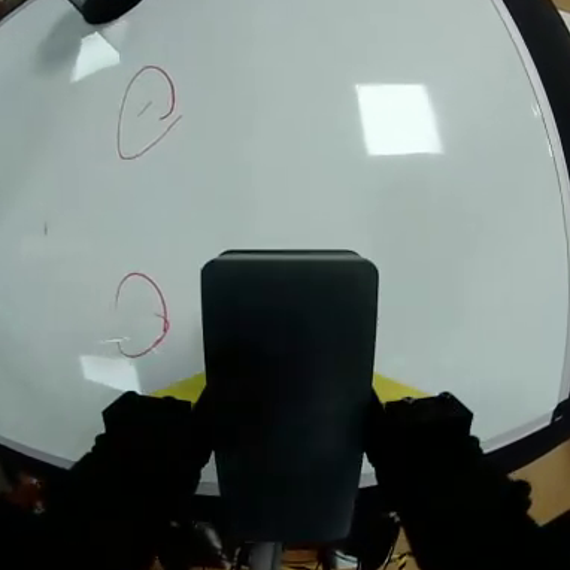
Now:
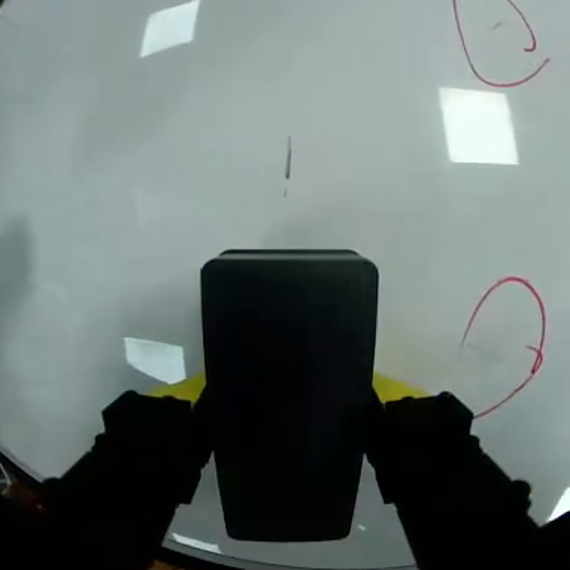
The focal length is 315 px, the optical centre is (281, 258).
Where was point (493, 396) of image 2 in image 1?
[141, 343]
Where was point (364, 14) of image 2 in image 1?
[76, 133]
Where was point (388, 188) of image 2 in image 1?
[76, 235]
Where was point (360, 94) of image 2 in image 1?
[68, 188]
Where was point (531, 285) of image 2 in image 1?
[147, 276]
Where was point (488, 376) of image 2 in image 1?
[134, 330]
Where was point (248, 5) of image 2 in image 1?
[36, 136]
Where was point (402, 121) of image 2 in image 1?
[81, 199]
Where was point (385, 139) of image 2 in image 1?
[75, 210]
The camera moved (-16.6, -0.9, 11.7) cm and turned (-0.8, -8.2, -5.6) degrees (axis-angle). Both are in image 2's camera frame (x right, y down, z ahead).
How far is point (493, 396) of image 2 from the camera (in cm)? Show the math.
Match in image 1: (141, 343)
Lens distortion: too large to triangulate
Estimated depth ≈ 10.3 cm
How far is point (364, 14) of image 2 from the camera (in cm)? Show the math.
Match in image 1: (76, 133)
Lens distortion: too large to triangulate
Estimated depth ≈ 10.9 cm
